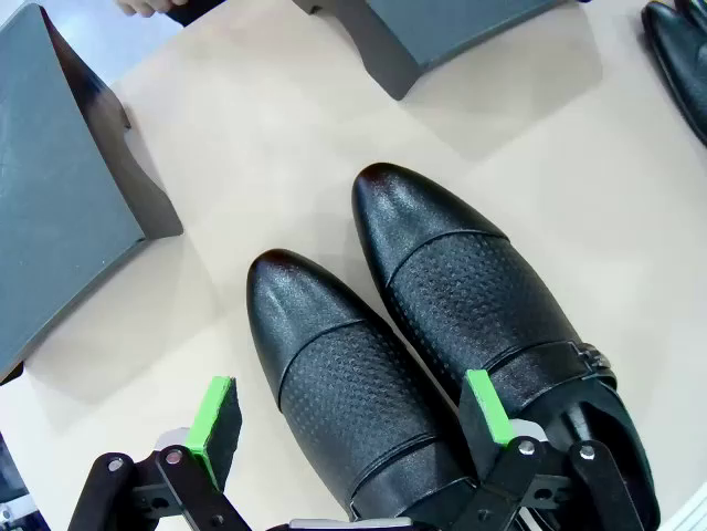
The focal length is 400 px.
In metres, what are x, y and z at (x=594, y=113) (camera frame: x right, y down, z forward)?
(0.188, -0.123, 0.255)

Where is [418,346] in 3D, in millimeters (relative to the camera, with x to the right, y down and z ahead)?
(34, 39, 203)

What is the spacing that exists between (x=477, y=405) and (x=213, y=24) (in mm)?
355

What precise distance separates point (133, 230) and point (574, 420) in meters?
0.25

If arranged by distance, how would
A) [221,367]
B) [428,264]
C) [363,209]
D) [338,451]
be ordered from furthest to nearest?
[221,367], [363,209], [428,264], [338,451]

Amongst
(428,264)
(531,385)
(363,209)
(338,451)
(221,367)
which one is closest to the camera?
(531,385)

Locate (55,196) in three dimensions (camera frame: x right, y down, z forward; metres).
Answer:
(-0.190, -0.048, 0.204)

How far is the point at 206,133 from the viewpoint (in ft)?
0.92

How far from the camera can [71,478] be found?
261 mm

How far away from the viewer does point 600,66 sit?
25.8cm

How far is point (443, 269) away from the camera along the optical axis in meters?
0.20

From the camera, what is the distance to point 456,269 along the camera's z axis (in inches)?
7.79

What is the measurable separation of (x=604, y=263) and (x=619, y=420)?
0.14m

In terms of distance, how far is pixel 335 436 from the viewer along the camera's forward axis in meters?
0.18

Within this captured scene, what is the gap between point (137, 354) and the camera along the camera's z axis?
266 millimetres

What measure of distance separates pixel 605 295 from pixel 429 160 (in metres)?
0.16

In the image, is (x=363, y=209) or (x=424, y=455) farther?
(x=363, y=209)

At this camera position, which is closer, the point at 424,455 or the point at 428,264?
the point at 424,455

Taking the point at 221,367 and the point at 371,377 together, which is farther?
the point at 221,367

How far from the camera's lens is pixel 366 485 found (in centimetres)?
16.5

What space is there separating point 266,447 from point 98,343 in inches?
6.18

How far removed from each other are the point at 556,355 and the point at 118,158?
0.937ft

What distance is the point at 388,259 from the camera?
0.22 meters
